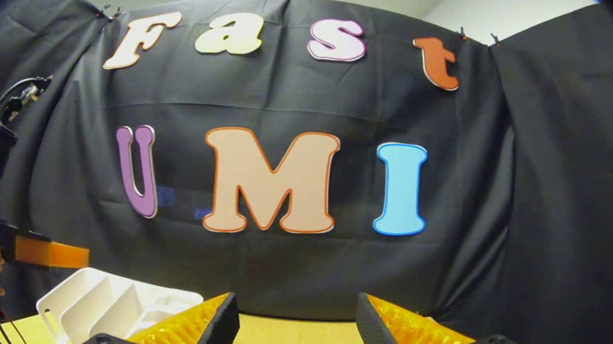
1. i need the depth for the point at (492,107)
0.692 meters.
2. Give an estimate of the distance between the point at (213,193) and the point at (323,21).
0.713 meters.
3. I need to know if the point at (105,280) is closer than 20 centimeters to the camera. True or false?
False.
